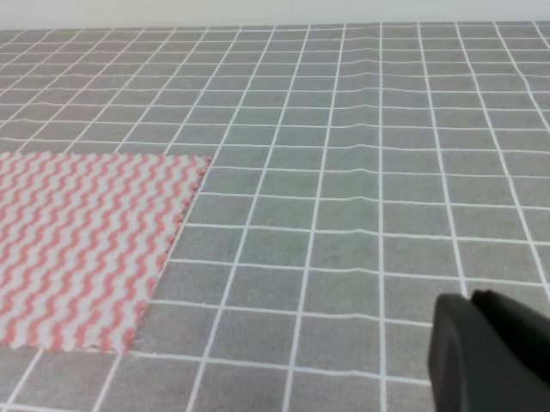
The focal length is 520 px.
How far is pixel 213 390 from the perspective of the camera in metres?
0.268

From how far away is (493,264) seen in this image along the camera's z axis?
328 mm

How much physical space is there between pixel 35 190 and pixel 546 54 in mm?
550

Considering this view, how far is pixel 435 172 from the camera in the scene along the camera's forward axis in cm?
41.3

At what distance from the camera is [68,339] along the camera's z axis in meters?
0.303

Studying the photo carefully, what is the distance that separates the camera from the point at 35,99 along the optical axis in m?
0.586

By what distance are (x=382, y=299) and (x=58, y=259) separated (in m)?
0.219

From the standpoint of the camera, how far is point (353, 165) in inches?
16.93

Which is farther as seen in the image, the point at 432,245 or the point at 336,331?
the point at 432,245

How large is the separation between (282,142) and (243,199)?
9.5 cm

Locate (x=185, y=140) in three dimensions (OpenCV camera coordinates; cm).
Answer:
(-7.4, -7.5, 48.6)

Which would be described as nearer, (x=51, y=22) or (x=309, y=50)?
(x=309, y=50)

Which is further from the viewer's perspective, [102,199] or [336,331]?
[102,199]

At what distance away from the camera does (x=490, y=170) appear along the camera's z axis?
412mm

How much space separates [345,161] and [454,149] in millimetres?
91

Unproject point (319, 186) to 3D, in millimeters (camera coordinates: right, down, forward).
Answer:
(42, -27, 408)

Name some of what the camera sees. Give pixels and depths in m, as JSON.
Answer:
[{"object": "towel", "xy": [82, 240], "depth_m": 0.377}]

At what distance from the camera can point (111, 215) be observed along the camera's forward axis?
397mm
